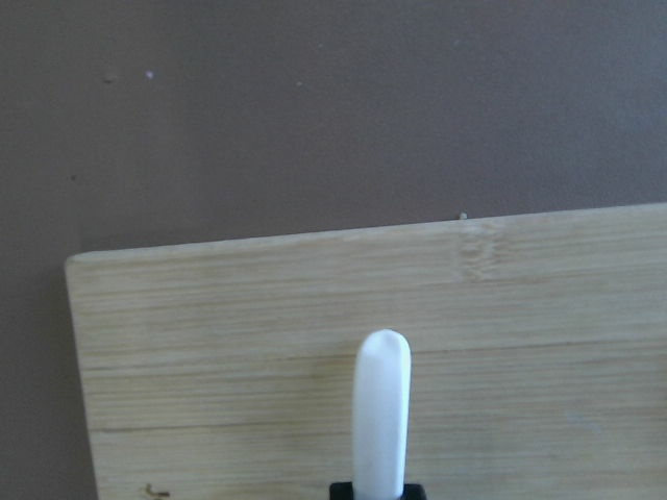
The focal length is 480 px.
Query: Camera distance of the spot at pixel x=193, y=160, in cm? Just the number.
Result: 18.0
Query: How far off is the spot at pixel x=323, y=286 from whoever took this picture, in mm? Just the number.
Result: 163
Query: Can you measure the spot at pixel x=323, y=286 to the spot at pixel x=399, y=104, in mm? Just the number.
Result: 70
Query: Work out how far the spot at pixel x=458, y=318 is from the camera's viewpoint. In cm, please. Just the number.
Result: 15.9
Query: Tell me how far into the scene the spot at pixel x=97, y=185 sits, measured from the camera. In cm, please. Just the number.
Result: 18.5
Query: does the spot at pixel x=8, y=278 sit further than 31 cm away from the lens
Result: nope
